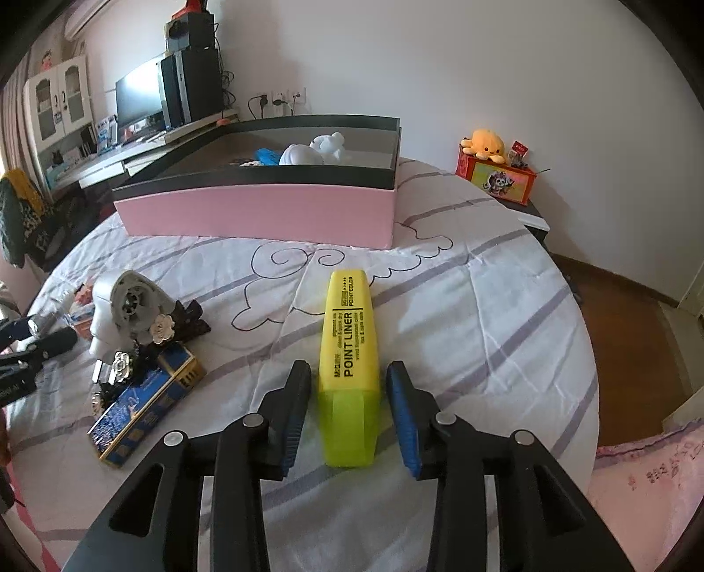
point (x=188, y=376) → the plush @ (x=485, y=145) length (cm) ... 113.9
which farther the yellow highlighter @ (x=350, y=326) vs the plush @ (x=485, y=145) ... plush
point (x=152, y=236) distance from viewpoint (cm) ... 21.0
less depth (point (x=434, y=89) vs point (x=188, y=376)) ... point (x=188, y=376)
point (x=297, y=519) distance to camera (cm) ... 7.4
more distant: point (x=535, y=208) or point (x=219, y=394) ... point (x=535, y=208)
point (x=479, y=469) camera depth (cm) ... 5.3
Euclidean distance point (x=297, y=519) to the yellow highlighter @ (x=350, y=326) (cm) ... 8.6
